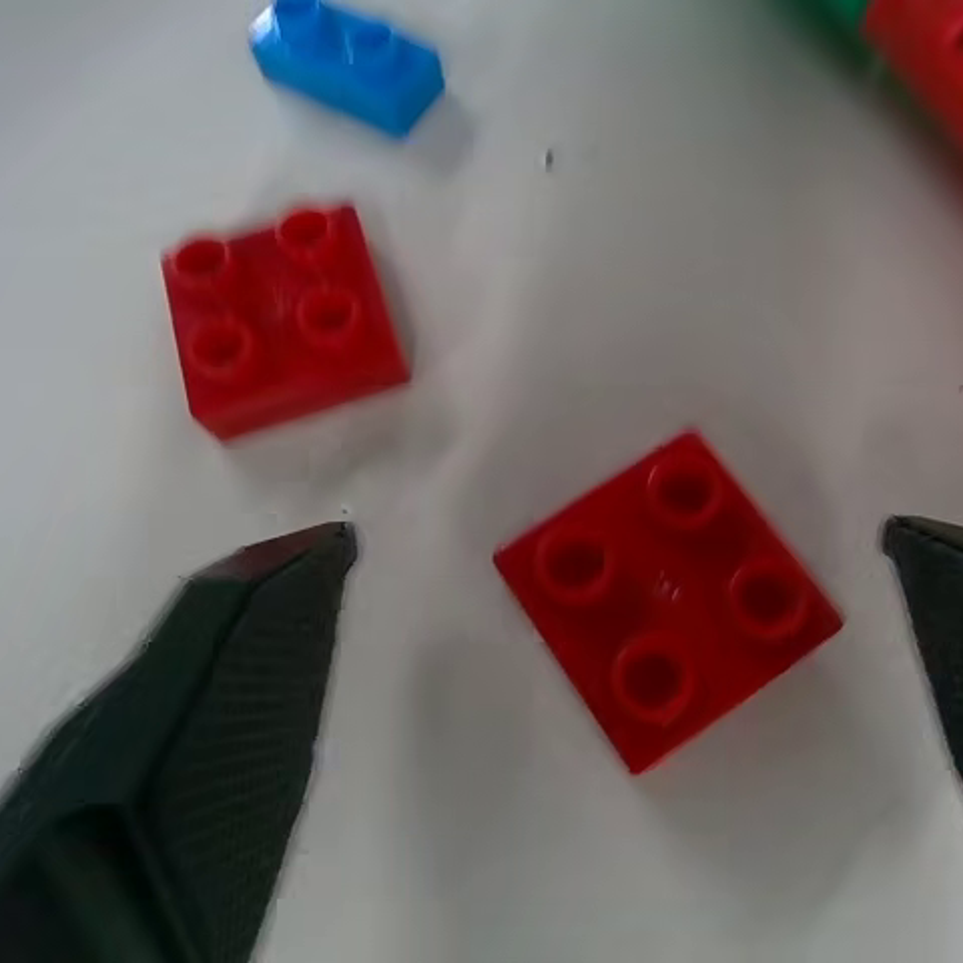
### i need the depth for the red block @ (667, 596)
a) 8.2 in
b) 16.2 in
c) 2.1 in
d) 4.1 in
d

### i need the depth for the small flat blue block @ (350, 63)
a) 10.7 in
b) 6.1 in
b

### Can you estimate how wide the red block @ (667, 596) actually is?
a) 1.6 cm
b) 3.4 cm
b

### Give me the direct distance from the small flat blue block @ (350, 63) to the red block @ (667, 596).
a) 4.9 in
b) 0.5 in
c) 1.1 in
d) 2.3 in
a

